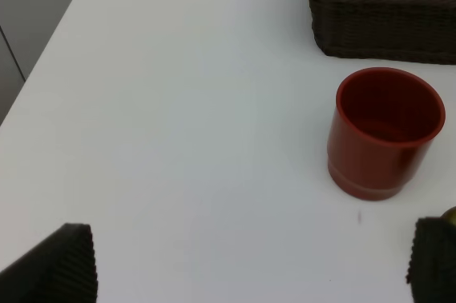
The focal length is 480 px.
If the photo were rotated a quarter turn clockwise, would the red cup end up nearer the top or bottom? bottom
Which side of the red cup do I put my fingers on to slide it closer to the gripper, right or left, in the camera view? right
